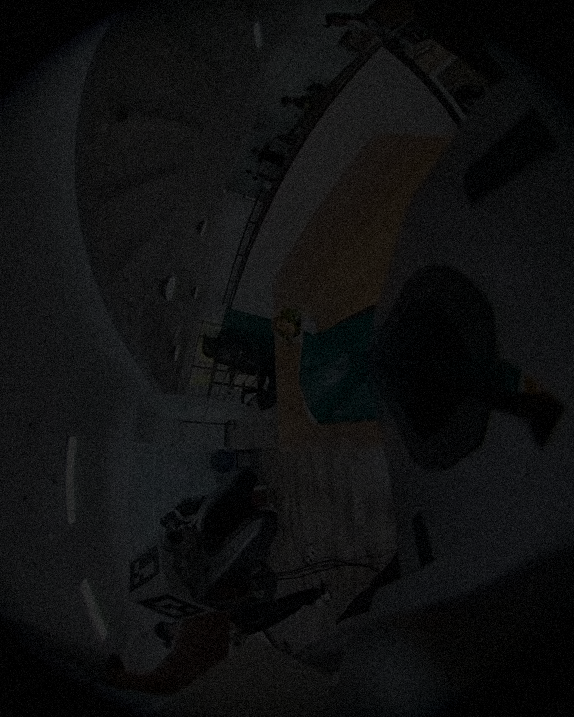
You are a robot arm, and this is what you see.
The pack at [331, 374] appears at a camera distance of 0.12 m.
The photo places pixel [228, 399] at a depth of 3.78 m.
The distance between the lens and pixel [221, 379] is 3.07 m.
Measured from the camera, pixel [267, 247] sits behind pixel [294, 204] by 0.21 m.
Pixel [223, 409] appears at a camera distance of 3.65 m.
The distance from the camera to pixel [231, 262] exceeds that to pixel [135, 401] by 2.85 m.
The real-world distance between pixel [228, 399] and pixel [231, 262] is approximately 4.85 m.
